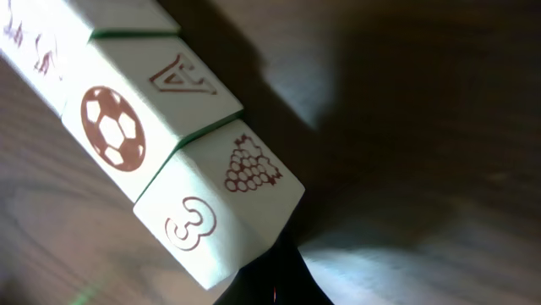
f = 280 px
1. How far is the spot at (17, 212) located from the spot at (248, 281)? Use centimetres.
About 19.0 centimetres
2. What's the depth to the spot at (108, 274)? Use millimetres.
About 155 millimetres
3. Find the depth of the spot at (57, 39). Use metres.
About 0.067 metres
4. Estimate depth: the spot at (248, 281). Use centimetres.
About 6.0 centimetres
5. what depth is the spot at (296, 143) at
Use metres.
About 0.082 metres
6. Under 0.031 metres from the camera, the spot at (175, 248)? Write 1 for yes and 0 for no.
0
